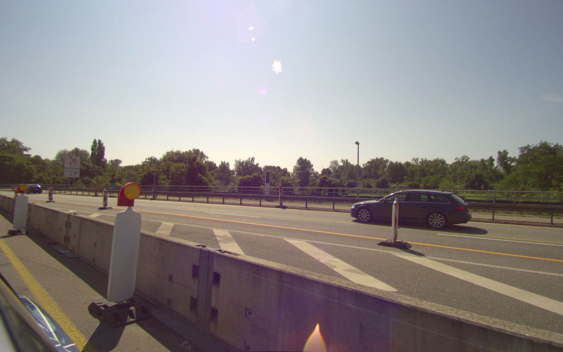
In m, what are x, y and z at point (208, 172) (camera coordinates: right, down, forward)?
(-8.47, -0.33, 35.86)

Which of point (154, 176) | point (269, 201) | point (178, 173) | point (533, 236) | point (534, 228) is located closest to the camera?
point (533, 236)

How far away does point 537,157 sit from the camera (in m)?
74.3

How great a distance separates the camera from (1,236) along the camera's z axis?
8674mm

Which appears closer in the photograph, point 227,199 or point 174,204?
point 174,204

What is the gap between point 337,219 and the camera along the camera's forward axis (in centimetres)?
1386

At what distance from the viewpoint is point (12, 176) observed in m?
77.6

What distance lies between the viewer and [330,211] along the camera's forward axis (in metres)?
17.4

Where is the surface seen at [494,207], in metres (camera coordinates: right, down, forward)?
(7.42, 1.08, 9.97)

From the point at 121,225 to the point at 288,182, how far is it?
54.5 ft

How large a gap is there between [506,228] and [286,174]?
1738 centimetres

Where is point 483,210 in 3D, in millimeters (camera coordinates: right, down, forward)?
(7117, 1180, 10112)

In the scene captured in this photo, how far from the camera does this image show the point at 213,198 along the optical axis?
2985 cm

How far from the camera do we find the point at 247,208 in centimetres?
1982

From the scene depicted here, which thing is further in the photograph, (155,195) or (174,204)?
(155,195)

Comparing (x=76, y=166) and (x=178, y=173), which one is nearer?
(x=178, y=173)

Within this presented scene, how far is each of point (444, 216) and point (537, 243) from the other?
279 cm

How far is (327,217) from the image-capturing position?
14649 millimetres

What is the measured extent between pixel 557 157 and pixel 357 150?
82483 millimetres

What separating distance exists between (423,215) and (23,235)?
13.7m

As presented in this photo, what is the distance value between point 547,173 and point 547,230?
79.7 metres

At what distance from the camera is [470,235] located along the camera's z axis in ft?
31.7

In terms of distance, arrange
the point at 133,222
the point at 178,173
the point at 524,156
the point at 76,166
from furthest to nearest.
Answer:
the point at 524,156
the point at 76,166
the point at 178,173
the point at 133,222
